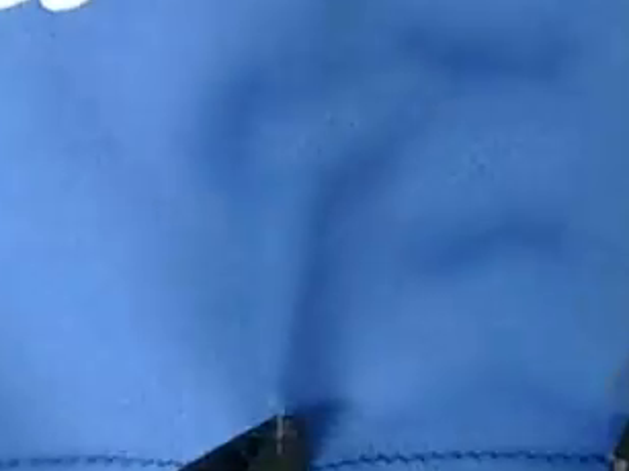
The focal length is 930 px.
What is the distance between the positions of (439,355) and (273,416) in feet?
0.081

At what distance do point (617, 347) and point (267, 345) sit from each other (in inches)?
1.82

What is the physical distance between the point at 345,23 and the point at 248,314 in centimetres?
4.0

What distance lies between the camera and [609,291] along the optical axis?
11.8 centimetres

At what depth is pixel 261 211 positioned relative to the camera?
0.123m

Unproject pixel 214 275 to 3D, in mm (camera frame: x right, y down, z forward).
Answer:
(-13, 5, 125)

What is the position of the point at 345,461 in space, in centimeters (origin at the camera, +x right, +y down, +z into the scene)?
(0.4, 3.1, 12.7)

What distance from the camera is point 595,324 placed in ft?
0.391

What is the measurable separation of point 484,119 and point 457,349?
0.030 meters

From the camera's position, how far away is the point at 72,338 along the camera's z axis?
12.9 cm

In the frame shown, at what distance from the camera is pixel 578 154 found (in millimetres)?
115

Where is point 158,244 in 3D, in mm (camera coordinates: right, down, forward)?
(-21, 1, 125)

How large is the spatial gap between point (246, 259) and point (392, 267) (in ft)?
0.064

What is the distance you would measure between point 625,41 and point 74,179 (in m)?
0.071

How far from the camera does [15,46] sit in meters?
0.121

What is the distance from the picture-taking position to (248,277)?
125 millimetres

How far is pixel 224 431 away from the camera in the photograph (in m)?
0.129

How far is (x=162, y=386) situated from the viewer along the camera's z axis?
12.9 cm
